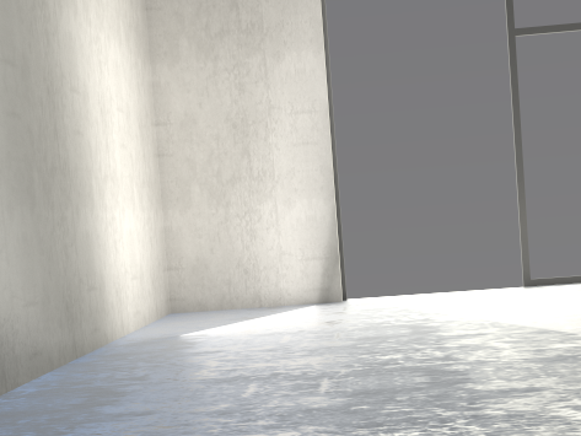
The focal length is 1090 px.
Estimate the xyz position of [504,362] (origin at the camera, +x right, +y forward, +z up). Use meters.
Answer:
(0.78, 3.94, -0.53)

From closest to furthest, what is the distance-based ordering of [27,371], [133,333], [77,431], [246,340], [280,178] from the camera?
[77,431]
[27,371]
[246,340]
[133,333]
[280,178]

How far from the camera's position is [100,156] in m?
5.91

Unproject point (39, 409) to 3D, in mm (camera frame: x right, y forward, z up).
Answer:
(-848, 3642, -648)

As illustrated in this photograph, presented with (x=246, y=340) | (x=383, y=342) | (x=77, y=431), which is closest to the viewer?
(x=77, y=431)

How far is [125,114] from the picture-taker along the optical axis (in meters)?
6.65

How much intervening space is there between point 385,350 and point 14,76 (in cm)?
192

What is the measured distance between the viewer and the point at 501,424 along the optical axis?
2.82 metres

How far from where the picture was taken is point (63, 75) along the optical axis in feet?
17.4

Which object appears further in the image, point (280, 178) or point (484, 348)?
point (280, 178)

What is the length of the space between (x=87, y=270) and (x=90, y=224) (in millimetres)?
266

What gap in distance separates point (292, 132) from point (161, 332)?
1940mm

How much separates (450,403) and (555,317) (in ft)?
7.73

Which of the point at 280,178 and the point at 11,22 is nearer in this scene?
the point at 11,22

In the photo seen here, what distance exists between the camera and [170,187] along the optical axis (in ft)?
24.7

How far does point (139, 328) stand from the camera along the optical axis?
6.52 m

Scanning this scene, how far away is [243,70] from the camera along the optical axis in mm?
7501

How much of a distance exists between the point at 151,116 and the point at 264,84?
2.62 ft

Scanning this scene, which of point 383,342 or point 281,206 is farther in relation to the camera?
point 281,206

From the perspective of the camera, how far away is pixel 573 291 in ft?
22.5

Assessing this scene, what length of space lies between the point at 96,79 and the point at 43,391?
2363 millimetres

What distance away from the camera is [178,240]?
24.7 feet

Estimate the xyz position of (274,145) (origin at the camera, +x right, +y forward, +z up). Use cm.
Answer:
(-11, 749, 49)
